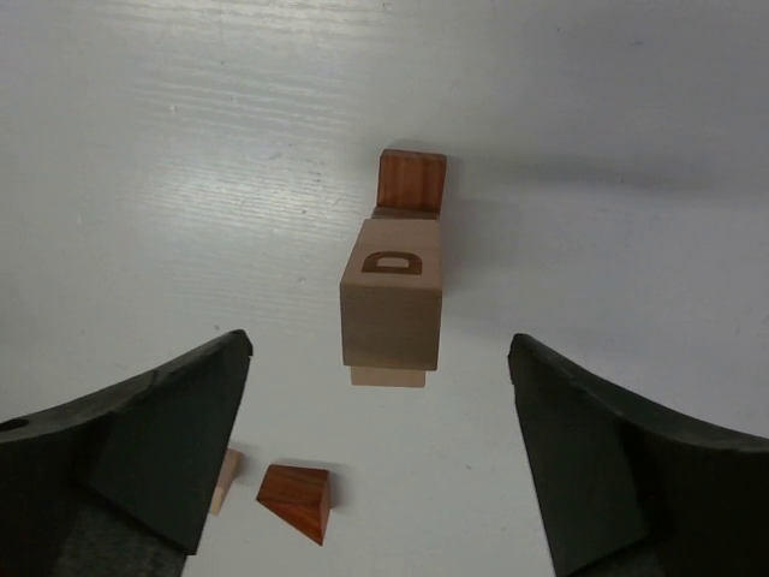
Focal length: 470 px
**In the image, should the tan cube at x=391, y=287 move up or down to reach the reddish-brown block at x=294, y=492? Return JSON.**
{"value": "down"}

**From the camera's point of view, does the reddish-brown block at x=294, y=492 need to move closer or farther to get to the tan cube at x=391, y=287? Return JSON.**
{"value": "closer"}

